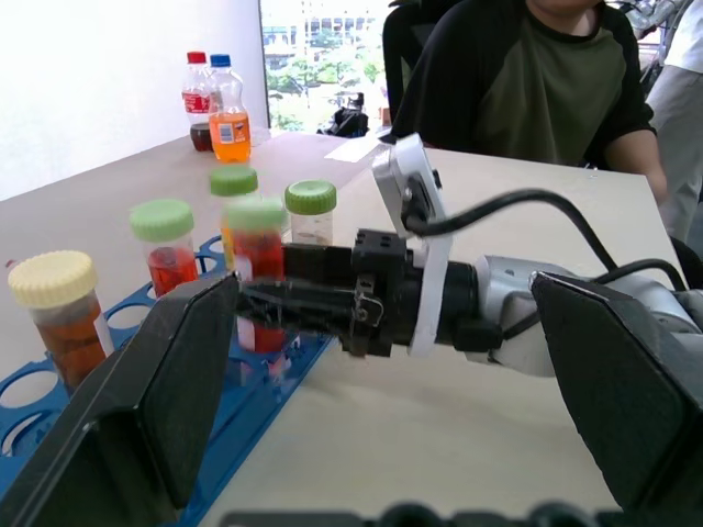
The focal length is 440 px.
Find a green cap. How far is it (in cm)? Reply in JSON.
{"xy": [159, 220], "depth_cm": 24.7}
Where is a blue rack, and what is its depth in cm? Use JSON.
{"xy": [259, 381], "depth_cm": 25.6}
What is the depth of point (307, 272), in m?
0.246
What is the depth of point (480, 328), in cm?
22.0
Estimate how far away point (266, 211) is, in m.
0.236
